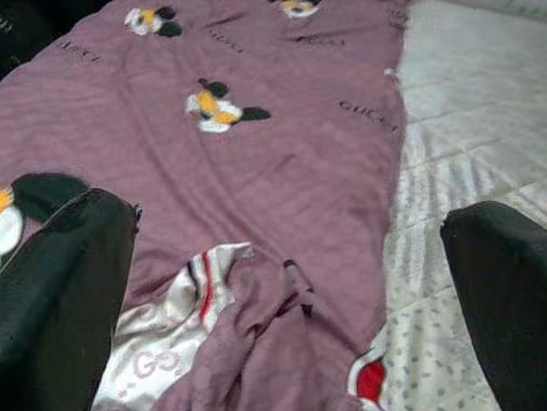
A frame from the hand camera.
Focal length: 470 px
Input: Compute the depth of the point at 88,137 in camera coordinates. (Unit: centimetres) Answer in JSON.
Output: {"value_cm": 63.2}
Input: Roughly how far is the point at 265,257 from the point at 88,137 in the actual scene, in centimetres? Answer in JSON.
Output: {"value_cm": 34.6}
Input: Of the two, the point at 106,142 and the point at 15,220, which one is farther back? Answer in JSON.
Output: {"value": "point at 106,142"}
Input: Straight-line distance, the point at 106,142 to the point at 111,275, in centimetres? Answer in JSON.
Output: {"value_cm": 58.8}
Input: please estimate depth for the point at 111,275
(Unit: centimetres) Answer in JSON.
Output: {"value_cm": 8.5}
